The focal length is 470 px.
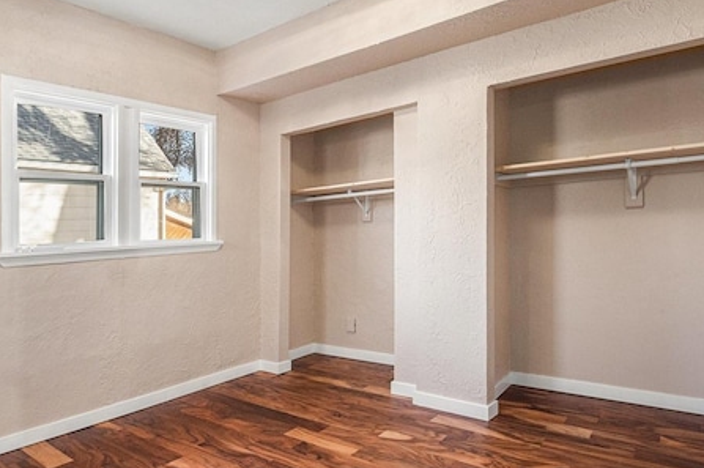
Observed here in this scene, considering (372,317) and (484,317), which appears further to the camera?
(372,317)

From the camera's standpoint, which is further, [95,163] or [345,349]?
[345,349]

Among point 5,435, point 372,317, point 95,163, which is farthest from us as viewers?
point 372,317

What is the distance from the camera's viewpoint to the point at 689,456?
8.85 ft

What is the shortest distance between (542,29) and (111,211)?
299 centimetres

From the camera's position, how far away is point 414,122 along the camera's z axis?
357 cm

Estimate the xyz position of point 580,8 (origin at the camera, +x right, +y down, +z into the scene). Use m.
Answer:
(1.25, -1.25, 2.80)

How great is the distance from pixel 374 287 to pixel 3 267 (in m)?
2.99

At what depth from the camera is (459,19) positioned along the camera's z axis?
2821mm

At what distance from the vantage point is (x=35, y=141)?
110 inches

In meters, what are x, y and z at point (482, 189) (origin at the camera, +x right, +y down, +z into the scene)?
(0.83, -0.28, 3.18)

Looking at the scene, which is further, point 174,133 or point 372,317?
point 372,317

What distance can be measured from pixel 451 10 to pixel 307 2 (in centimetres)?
97

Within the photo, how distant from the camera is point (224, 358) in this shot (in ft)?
12.7

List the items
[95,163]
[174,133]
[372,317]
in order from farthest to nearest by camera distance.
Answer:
[372,317] → [174,133] → [95,163]

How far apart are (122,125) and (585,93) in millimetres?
3321

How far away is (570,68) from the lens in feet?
9.56

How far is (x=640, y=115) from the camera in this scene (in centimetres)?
345

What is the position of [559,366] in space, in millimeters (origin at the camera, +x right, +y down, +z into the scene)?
(1538, 997, 3732)

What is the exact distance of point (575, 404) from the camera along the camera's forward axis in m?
3.46

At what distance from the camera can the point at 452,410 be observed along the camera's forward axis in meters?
3.26

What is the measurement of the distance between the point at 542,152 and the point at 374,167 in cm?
144

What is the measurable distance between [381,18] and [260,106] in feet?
5.34
